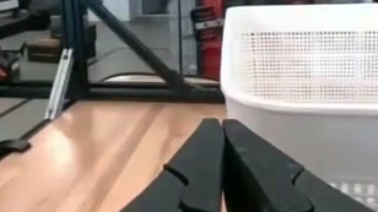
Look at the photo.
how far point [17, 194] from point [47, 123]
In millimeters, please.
234
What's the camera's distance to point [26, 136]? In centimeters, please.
65.1
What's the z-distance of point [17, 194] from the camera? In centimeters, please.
48.7
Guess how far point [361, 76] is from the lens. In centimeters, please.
39.8
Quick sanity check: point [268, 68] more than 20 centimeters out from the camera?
Yes
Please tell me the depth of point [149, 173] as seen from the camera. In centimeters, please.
52.8
